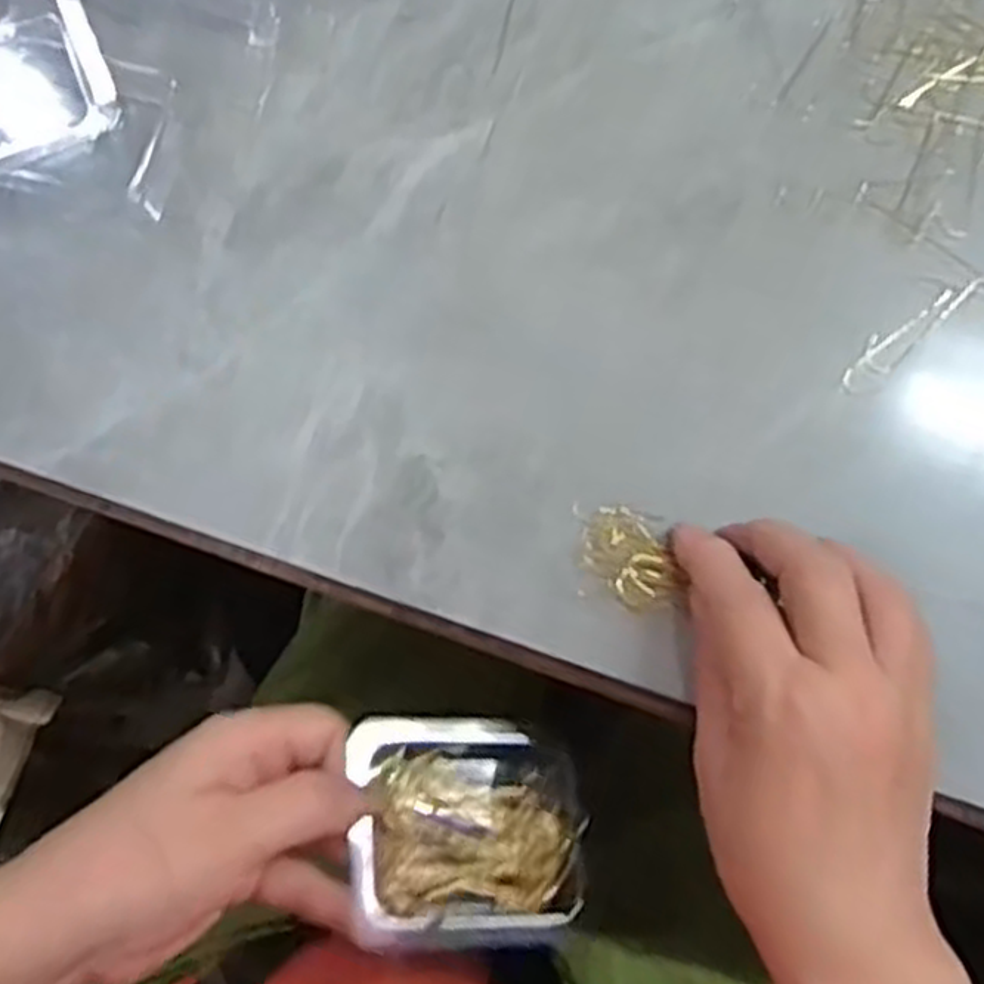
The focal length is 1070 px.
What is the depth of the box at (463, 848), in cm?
38.5
